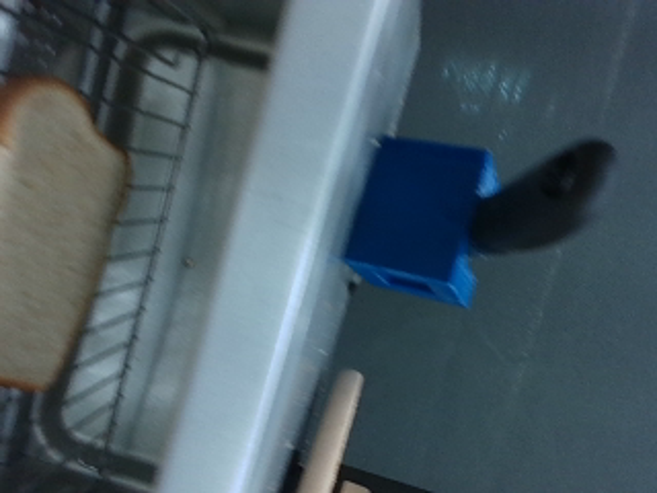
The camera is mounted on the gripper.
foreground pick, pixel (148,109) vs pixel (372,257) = pixel (372,257)
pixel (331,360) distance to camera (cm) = 50.1
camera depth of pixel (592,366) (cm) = 47.8
